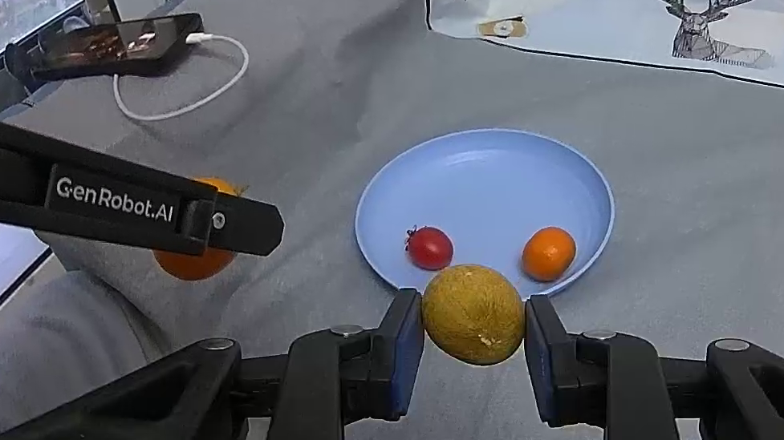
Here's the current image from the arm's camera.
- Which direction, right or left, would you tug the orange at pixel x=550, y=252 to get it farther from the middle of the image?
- Right
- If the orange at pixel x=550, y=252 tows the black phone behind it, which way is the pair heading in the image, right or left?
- Right
